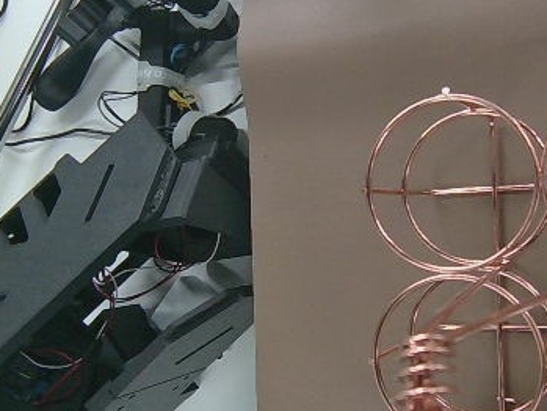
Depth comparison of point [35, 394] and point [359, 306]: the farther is point [35, 394].
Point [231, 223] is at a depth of 55.8 cm.
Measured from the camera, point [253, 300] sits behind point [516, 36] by 10.3 cm.
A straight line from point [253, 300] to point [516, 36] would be 26.3 cm long.
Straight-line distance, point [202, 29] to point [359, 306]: 28.3 cm.
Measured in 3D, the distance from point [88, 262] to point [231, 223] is 10.6 cm.
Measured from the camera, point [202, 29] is 63.2 cm away.
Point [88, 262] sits 52.2 cm from the camera.
